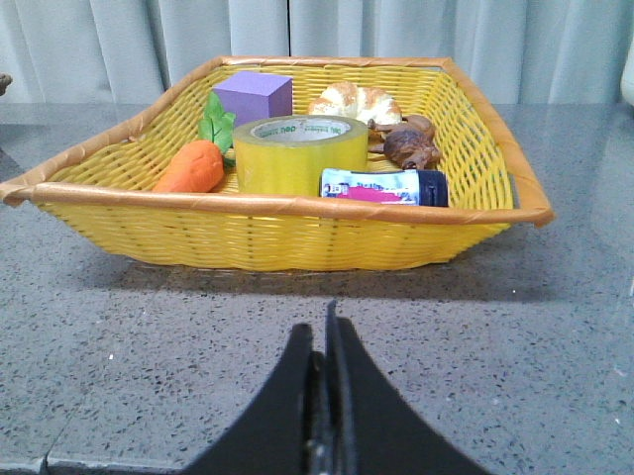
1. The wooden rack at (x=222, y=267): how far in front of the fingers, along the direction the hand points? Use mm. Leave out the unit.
no wooden rack visible
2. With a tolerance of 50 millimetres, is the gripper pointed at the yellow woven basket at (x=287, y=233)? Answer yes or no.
yes
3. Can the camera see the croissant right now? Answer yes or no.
yes
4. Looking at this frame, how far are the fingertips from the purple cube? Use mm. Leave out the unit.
387
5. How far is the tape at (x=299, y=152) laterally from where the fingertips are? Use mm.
left: 15
